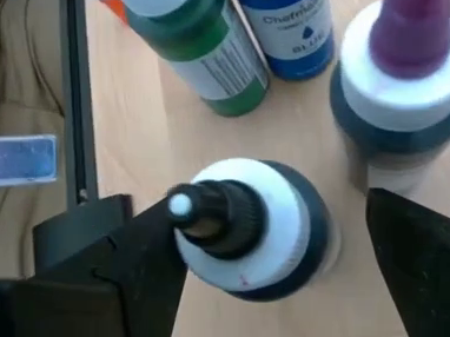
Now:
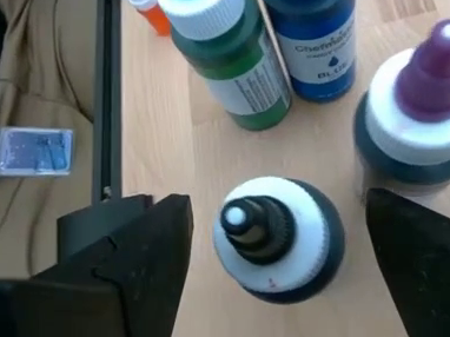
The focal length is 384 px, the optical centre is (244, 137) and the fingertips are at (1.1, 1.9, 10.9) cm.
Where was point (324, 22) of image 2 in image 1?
out of view
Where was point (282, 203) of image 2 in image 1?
[249, 187]
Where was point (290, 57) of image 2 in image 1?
[260, 31]
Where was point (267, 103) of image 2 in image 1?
[242, 83]
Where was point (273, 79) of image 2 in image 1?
[245, 57]
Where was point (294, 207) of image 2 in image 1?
[265, 190]
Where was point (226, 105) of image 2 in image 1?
[198, 90]
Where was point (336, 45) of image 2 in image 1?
[307, 13]
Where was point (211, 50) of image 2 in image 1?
[169, 27]
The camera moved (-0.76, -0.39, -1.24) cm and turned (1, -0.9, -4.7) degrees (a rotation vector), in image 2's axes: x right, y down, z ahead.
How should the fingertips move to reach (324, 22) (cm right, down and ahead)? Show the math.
Same point in image 1: out of view, so can't triangulate
Depth ≈ 13.7 cm
Right of the camera = (x - centre x) · depth / focal length = (324 - 244) · 13.7 / 384 = 2.9 cm
Down from the camera = (y - centre y) · depth / focal length = (22 - 137) · 13.7 / 384 = -4.1 cm
Offset = (right, down, depth) - fingertips = (2.9, -4.1, 13.7) - (1.1, 1.9, 10.9) = (1.8, -6.0, 2.8) cm
Would the fingertips close on that exact spot? no
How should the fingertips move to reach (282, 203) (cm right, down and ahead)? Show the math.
Same point in image 1: (249, 187)
Lens distortion: small
With the camera's turn undone = (249, 187) rotated by (-1, 0.9, 4.7) degrees = (251, 194)
Shift in x = 251 - 282 = -31 px
Pixels from centre = 251 - 244 = 7 px
Depth = (focal length · move right - pixels from centre · move ahead) / shift = (384 · (-0.76) - 7 · (-1.24)) / (-31) = (-291.84 - (-8.68)) / (-31) = -283.16 / (-31) = 9.1 cm
Right of the camera = (x - centre x) · depth / focal length = (282 - 244) · 9.1 / 384 = 0.9 cm
Down from the camera = (y - centre y) · depth / focal length = (203 - 137) · 9.1 / 384 = 1.6 cm
Offset = (right, down, depth) - fingertips = (0.9, 1.6, 9.1) - (1.1, 1.9, 10.9) = (-0.2, -0.3, -1.8) cm
Would the fingertips close on that exact spot? yes
